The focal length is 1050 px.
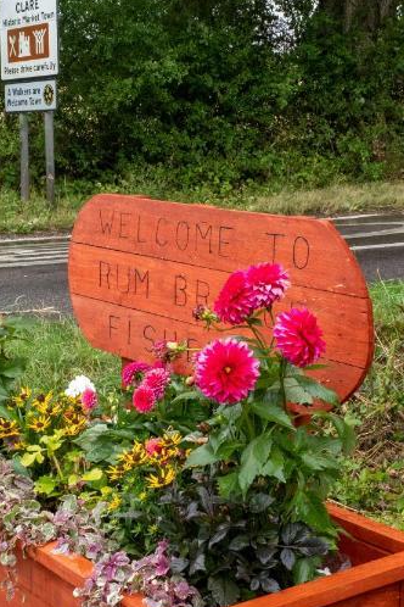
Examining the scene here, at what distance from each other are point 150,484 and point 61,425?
0.67 metres

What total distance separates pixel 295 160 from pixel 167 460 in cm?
1275

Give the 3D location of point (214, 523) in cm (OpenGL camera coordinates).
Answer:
(3, -48, -227)

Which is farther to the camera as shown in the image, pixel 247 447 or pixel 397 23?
pixel 397 23

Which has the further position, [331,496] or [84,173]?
[84,173]

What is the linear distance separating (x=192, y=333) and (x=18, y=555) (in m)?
0.84

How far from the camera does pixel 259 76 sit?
15.0 m

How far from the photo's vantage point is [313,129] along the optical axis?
15.5 meters

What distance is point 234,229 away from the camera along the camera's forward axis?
9.25 ft

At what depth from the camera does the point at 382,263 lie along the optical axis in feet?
26.9

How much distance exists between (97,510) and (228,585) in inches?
18.0

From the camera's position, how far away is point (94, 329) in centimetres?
349

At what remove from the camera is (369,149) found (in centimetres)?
1546

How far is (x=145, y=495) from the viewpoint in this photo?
242 cm

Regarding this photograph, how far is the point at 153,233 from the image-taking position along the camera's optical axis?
3.14 metres

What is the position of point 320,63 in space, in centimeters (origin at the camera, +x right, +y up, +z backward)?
(174, 353, -1561)

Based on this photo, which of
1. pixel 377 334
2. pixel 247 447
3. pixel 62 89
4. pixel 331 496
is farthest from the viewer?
pixel 62 89

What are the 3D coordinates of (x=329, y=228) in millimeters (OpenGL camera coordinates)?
(301, 178, -2513)

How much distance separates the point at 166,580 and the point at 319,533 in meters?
0.41

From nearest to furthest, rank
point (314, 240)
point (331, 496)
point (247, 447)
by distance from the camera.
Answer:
1. point (247, 447)
2. point (314, 240)
3. point (331, 496)

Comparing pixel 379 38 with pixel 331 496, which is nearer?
pixel 331 496

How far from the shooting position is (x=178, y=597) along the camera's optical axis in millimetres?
2190

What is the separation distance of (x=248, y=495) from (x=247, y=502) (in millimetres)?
17
